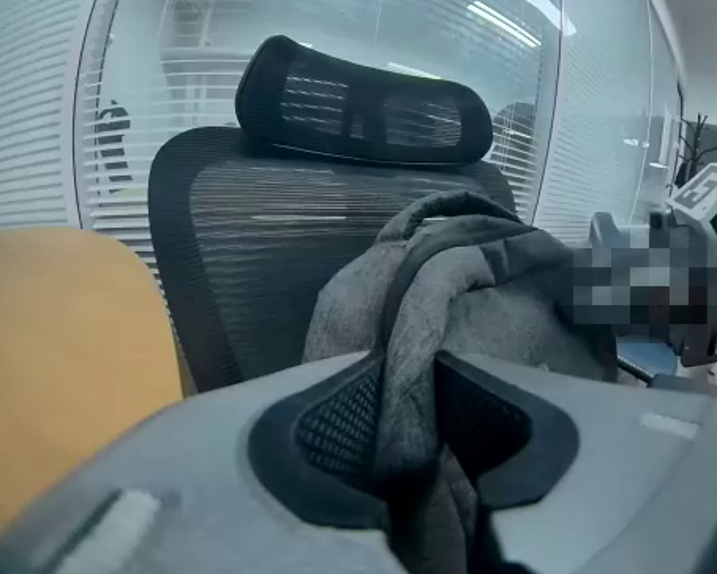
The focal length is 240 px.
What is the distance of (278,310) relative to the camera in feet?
0.844

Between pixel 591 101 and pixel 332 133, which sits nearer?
pixel 332 133

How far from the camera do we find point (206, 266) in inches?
9.02

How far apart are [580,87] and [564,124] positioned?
166 mm

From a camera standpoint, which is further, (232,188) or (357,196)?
(357,196)

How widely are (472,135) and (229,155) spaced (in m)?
0.342

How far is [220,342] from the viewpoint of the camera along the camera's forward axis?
23.5cm

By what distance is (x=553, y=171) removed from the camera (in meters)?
0.499

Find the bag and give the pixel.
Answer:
[447,298]

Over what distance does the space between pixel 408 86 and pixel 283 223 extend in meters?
0.276

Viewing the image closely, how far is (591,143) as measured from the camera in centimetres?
48.6

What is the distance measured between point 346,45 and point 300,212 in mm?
314

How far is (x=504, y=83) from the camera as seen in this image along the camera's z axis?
356 millimetres

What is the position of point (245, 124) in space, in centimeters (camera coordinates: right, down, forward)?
(-12.2, -15.8, 20.2)

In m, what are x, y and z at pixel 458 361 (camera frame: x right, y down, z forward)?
(0.039, 0.031, 0.090)

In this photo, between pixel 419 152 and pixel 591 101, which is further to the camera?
pixel 591 101

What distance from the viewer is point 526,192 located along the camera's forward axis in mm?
522

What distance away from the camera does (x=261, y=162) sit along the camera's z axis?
0.773ft
